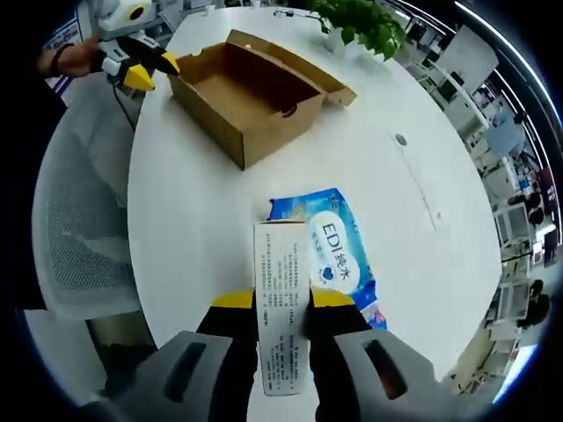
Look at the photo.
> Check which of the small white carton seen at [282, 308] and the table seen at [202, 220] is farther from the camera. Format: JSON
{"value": "table"}
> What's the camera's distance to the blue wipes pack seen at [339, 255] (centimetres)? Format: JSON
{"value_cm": 21.5}
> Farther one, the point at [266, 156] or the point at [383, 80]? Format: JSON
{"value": "point at [383, 80]"}
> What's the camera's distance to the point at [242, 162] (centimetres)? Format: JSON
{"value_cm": 25.3}
